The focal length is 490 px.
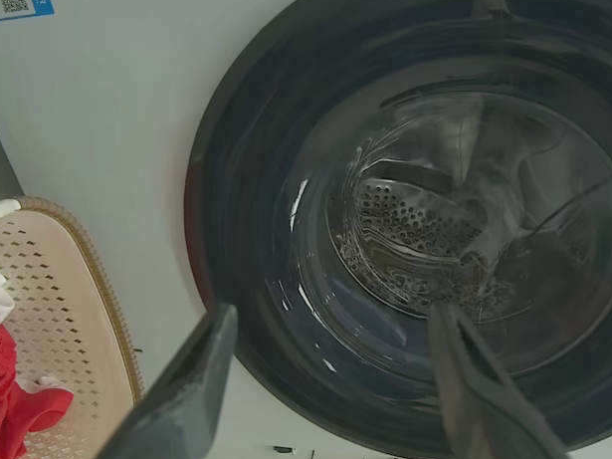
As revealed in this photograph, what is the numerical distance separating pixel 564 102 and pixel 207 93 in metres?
0.284

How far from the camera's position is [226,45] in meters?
0.412

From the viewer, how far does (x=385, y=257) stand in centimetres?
51.0

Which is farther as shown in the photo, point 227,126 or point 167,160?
point 167,160

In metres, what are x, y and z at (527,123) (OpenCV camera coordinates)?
(0.180, -0.085, 0.397)

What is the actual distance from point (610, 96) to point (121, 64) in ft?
1.271

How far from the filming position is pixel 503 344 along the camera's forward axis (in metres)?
0.482

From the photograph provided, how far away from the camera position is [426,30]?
1.182ft

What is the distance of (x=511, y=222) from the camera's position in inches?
17.77

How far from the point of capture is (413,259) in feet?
1.651

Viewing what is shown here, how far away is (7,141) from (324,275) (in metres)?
0.342

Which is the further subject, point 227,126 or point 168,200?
point 168,200

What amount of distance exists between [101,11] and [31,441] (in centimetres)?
42.4

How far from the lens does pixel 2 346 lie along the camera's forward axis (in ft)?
1.475

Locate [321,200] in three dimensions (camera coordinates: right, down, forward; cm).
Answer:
(1.6, -2.6, 47.1)

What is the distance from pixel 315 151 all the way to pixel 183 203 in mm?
127

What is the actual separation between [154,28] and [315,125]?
151 mm

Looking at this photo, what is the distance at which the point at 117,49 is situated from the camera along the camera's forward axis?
437 millimetres

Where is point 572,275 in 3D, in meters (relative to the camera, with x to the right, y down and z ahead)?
(0.247, 0.042, 0.432)

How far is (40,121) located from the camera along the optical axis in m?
0.484
